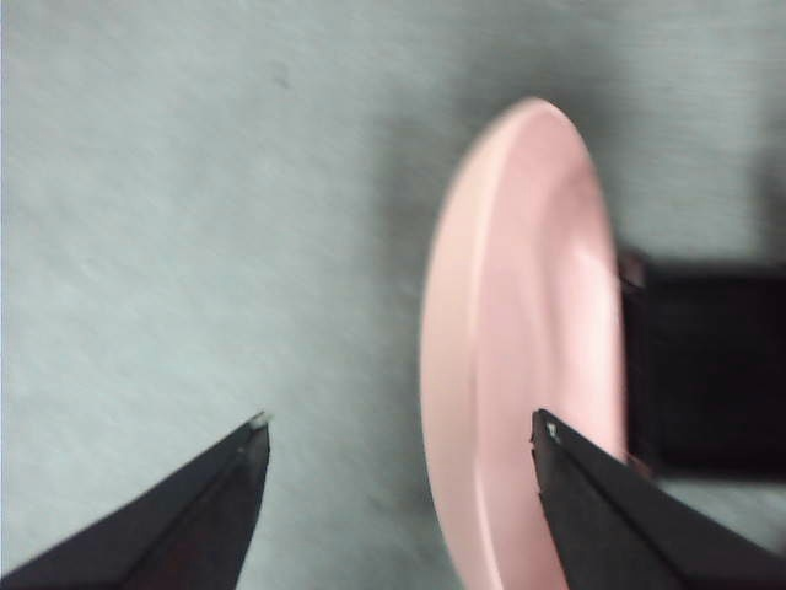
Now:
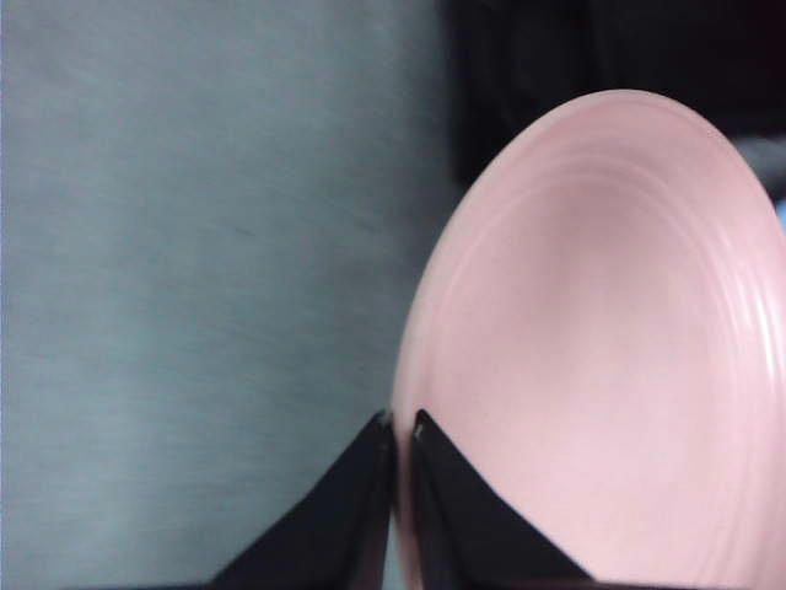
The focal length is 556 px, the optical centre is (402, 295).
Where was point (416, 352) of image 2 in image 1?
moved
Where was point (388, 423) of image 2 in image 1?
on the gripper
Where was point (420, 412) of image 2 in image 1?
on the gripper
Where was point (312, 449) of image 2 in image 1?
out of view
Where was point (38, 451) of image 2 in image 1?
out of view
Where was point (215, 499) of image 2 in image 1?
out of view
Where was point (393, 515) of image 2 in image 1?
on the gripper
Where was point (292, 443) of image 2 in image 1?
out of view
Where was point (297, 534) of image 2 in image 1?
on the gripper
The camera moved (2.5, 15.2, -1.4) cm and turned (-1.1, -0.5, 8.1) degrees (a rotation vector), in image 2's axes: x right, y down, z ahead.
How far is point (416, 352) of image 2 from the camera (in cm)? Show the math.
In image 1: it moved, so can't triangulate
Depth by eye ≈ 14.6 cm
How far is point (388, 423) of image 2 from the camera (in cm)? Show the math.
In image 1: it moves with the camera, so can't triangulate
Depth by eye ≈ 11.5 cm
